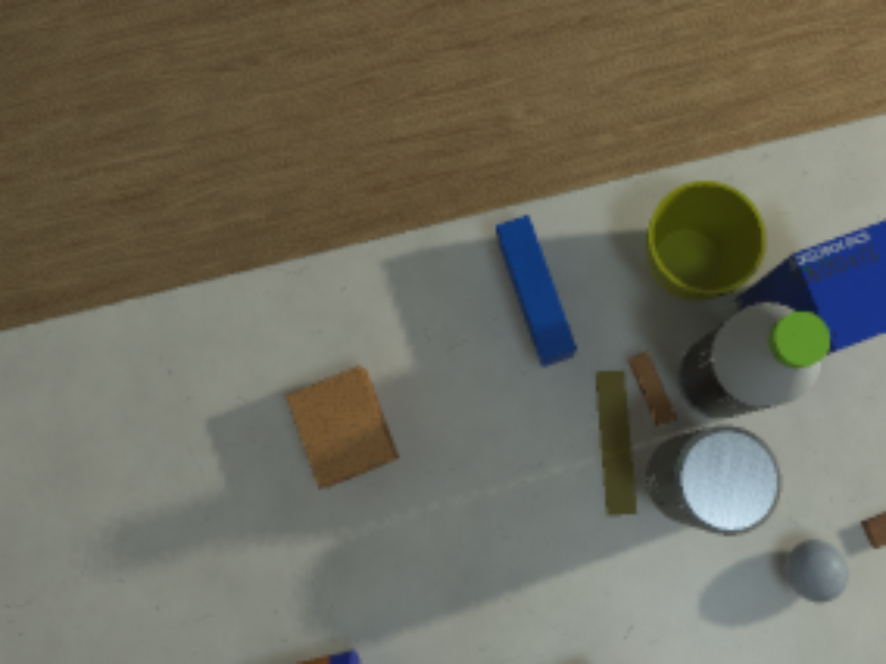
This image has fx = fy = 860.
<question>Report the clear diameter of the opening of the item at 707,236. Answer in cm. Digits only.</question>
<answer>8</answer>
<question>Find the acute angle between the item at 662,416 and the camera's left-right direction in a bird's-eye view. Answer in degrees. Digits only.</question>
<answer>68</answer>
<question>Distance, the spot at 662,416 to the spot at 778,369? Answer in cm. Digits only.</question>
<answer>16</answer>
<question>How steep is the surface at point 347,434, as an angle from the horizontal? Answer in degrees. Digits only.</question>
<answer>0</answer>
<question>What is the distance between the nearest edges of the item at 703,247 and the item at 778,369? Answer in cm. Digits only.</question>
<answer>2</answer>
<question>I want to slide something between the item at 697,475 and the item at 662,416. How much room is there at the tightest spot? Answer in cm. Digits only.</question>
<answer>1</answer>
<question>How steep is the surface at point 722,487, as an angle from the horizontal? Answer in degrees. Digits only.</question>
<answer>0</answer>
